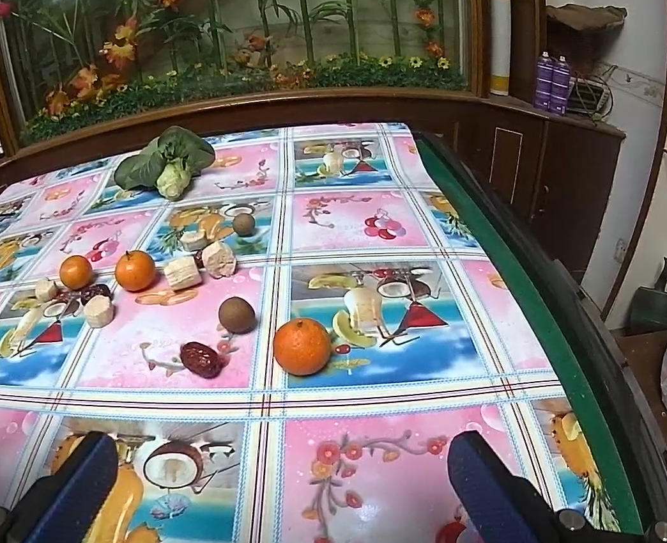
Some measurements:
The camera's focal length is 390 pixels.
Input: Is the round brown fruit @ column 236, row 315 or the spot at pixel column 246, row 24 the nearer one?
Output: The round brown fruit @ column 236, row 315
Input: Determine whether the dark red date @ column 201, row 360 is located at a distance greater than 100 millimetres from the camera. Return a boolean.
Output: True
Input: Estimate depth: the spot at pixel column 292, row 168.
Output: Approximately 518 millimetres
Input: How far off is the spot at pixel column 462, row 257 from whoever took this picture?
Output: Approximately 337 millimetres
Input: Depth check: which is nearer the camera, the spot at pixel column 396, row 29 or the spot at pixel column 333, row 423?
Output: The spot at pixel column 333, row 423
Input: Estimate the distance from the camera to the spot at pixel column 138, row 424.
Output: Approximately 194 millimetres
